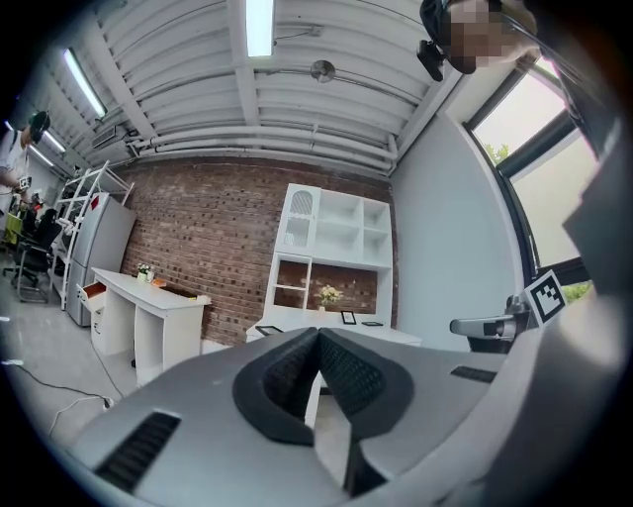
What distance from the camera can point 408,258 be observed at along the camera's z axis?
1.420 meters

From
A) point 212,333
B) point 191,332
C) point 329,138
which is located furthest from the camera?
point 329,138

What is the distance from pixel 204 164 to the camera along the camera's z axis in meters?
1.541

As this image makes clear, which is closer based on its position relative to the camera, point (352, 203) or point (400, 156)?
point (352, 203)

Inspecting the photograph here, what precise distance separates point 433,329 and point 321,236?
1297mm

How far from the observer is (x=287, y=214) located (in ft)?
3.875

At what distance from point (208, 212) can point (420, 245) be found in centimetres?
223.5

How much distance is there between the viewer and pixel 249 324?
1.209 meters

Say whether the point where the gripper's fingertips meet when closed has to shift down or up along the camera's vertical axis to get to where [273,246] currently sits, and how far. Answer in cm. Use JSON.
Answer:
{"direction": "up", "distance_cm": 10.6}

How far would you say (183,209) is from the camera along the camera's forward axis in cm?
136.1

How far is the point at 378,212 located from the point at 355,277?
722 mm

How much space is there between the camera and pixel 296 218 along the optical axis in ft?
3.876

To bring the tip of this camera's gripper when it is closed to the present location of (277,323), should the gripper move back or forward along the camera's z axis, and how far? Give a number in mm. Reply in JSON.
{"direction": "forward", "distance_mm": 792}

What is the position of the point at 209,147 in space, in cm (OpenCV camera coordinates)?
(-137.9, -135.6, 145.7)

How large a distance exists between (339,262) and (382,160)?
1448mm

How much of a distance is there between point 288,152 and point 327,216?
952 mm

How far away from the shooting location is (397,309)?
1437mm

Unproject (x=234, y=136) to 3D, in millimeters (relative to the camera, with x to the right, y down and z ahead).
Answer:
(-991, -1419, 1433)

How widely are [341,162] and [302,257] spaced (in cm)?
129.9

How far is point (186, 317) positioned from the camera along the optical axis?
84.0 centimetres

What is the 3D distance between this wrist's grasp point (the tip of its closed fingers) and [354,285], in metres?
1.404

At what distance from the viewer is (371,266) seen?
1.241 metres

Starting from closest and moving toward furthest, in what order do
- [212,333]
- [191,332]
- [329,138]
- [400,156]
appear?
1. [191,332]
2. [212,333]
3. [329,138]
4. [400,156]

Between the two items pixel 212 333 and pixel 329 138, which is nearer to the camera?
pixel 212 333

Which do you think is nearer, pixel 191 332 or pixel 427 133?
pixel 191 332

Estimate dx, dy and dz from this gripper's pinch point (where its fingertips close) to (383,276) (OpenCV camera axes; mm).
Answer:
(615, 180, 1188)

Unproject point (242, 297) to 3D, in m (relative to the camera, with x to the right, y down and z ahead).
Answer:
(-0.667, 0.423, 1.260)
